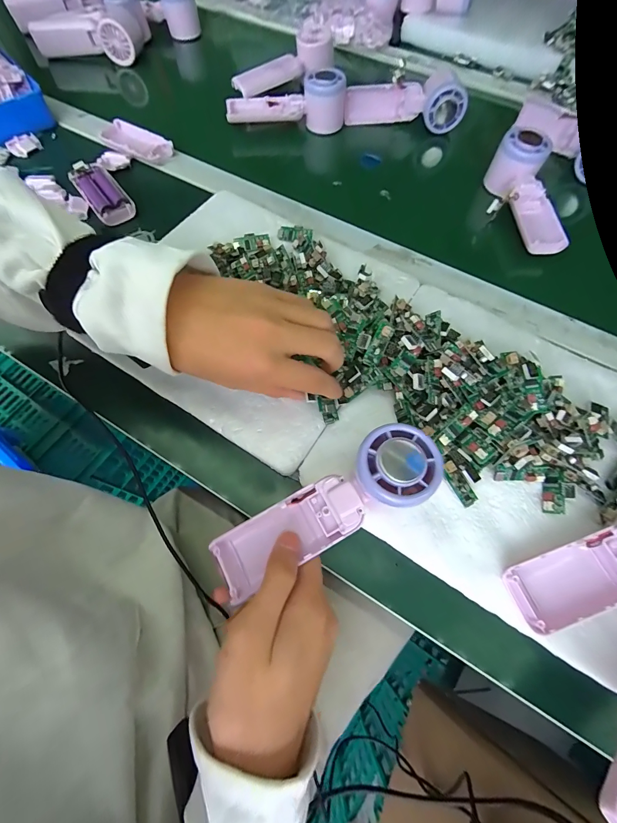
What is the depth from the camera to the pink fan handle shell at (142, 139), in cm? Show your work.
Opposite edges: (103, 129), (171, 157)
Actual size across the line of sight ≈ 10.0 cm
Size in pixels = √((171 - 103)² + (157 - 129)²) = 74 px
Focal length ≈ 340 px
Distance = focal length × actual size / size in pixels = 340 × 10.0 / 74 = 45.9 cm
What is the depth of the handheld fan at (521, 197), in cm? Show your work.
Opposite edges: (514, 125), (537, 255)
Actual size across the line of sight ≈ 15.4 cm
Size in pixels = √((537 - 514)² + (255 - 125)²) = 132 px
Distance = focal length × actual size / size in pixels = 340 × 15.4 / 132 = 39.7 cm
